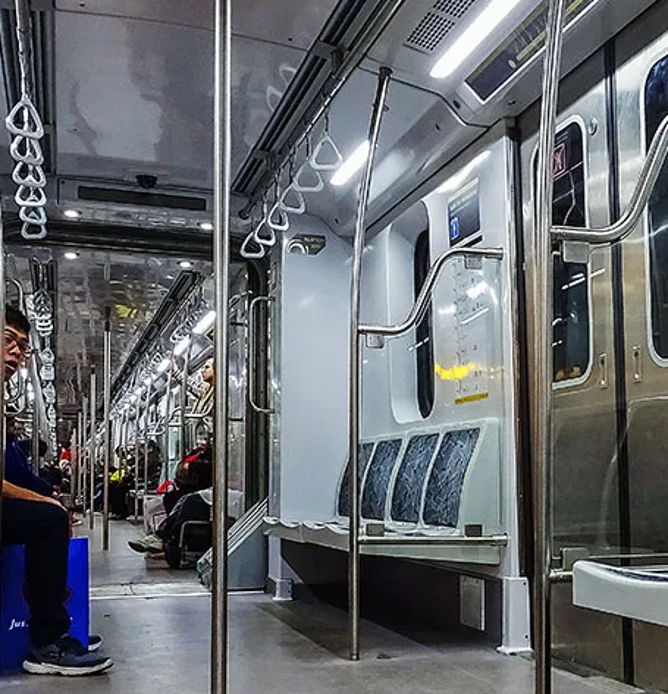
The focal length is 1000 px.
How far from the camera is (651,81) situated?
3.47 metres

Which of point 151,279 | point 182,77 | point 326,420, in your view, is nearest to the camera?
point 182,77

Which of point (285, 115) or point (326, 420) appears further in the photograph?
point (326, 420)

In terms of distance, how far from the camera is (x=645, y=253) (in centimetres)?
345

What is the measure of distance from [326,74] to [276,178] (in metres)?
1.28

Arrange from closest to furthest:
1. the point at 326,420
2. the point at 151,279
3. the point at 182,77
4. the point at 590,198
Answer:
the point at 590,198, the point at 182,77, the point at 326,420, the point at 151,279

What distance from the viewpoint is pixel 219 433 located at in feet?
10.1

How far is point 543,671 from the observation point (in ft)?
7.63

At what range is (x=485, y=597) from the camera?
447cm

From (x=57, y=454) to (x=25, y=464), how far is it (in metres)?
24.6

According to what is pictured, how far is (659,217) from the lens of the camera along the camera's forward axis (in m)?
3.38

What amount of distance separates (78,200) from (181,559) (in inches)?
131

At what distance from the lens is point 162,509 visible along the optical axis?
11216 mm

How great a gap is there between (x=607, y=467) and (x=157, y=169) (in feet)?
11.4

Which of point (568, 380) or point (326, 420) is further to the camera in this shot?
point (326, 420)

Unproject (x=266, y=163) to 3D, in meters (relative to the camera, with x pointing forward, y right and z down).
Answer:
(5.83, -0.40, -1.08)

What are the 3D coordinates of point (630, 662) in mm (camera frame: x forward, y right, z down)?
(3536, 1035, 1101)

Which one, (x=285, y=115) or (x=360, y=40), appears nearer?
(x=360, y=40)

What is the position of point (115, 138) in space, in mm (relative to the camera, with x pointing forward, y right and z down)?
(5452, -1205, -1149)

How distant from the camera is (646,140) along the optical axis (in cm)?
350

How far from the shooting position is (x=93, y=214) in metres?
6.48

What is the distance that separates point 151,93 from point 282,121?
73 centimetres

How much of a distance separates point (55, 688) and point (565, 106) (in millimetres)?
2956
